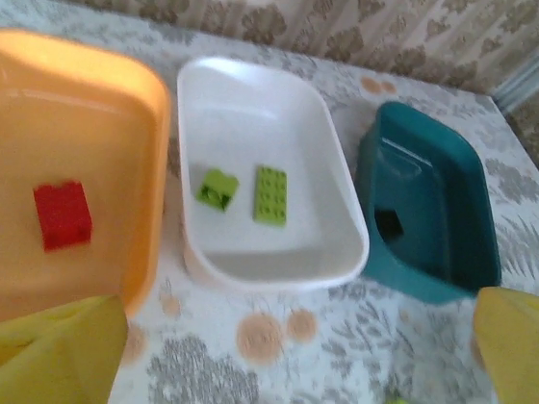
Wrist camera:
Along the gripper's pointing direction, would the orange tray at (73, 111) lie beyond a 40 centimetres advance?
Nope
In this image, how far are the gripper's fingertips from the red lego at (64, 218) (cm)?
Distance is 24.0 centimetres.
Say whether the arm needs to shift left or right to align with the orange tray at (73, 111).
Left, no doubt.
Is the white tray at (248, 115) leftward or rightward of the gripper?
Left.
What depth does the camera see the white tray at (248, 115) at (cm)?
The camera is 44.5 centimetres from the white tray at (248, 115).
